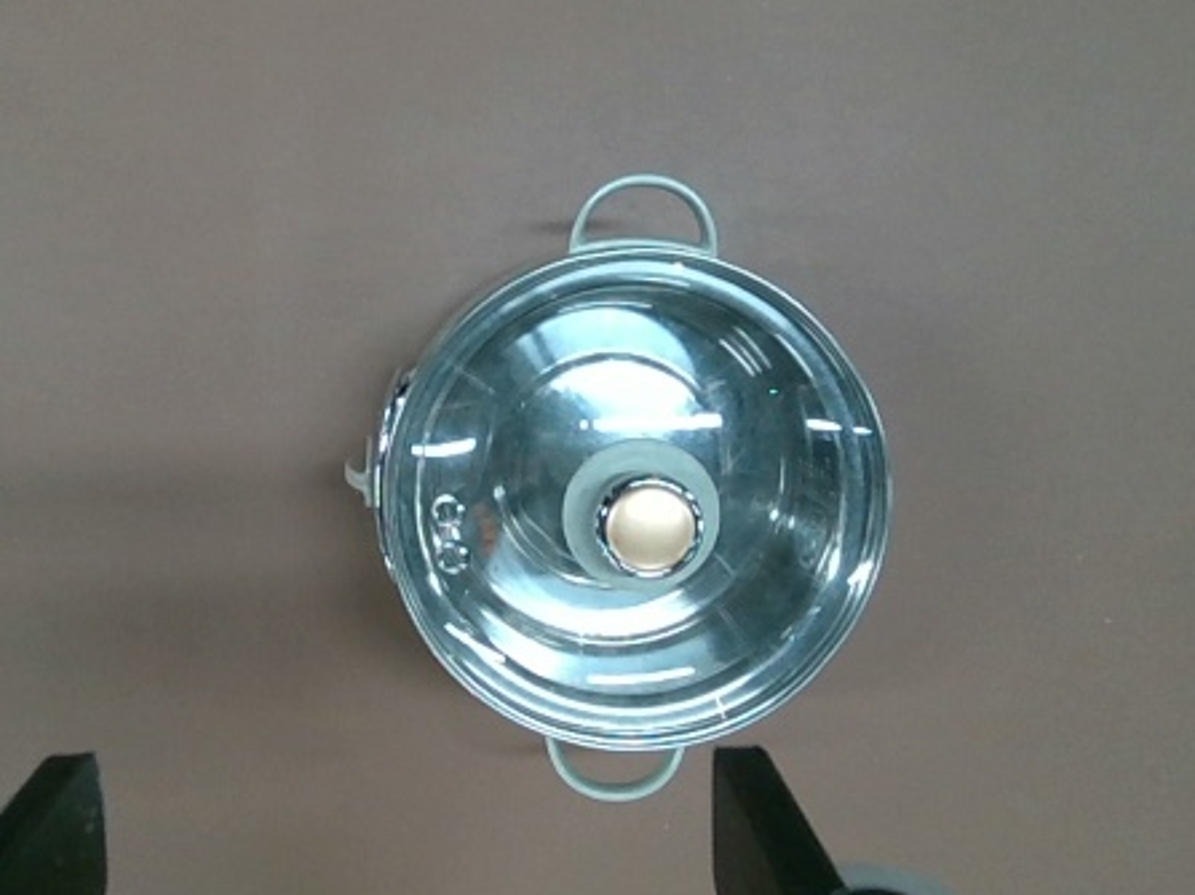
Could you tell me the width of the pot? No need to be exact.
242 mm

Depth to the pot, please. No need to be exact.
459 mm

